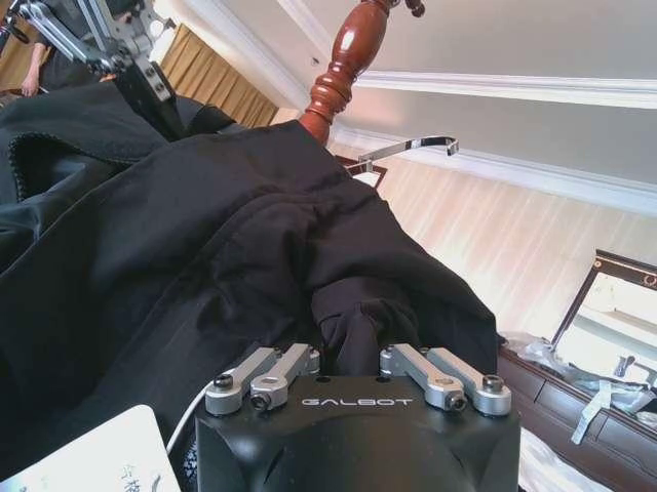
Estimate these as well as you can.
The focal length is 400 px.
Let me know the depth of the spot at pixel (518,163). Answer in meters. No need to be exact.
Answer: Approximately 3.7 metres
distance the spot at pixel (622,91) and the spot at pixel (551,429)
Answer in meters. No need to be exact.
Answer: Approximately 2.1 metres
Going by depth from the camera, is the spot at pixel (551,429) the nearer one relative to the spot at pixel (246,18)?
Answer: Yes
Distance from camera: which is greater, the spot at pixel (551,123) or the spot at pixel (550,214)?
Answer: The spot at pixel (550,214)
